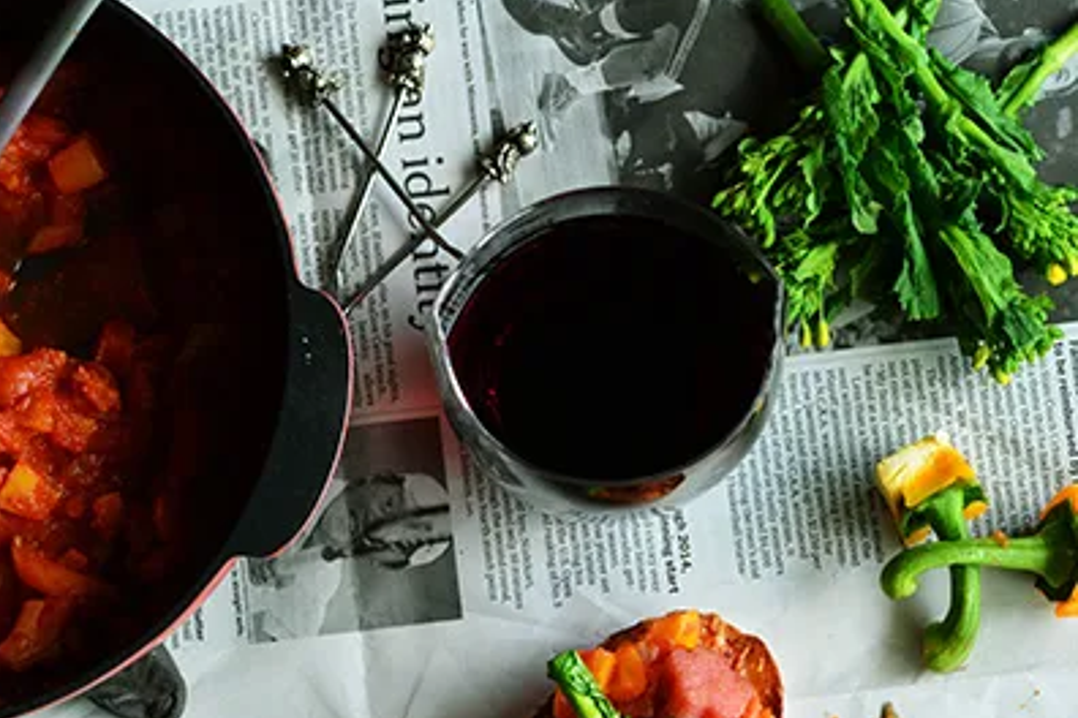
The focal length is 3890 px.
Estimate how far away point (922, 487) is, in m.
1.04
